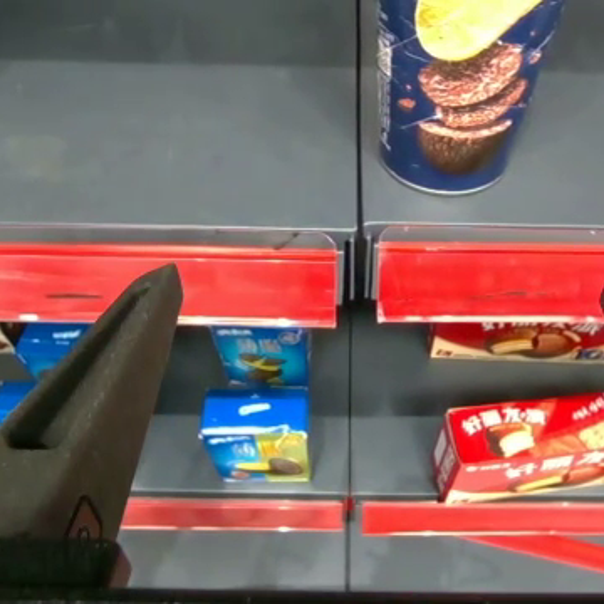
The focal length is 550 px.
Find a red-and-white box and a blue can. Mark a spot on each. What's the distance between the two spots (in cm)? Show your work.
Red-and-white box: at (517, 447), depth ≈ 50.9 cm
Blue can: at (462, 47), depth ≈ 23.3 cm
Difference across the image ≈ 26.6 cm
Depth difference = 50.9 − 23.3 = 27.6 cm
Distance = √(difference across the image² + depth difference²) = √(26.6² + 27.6²) = 38.3 cm
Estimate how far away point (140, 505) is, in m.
0.574
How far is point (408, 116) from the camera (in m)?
0.262
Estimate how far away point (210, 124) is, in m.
0.310
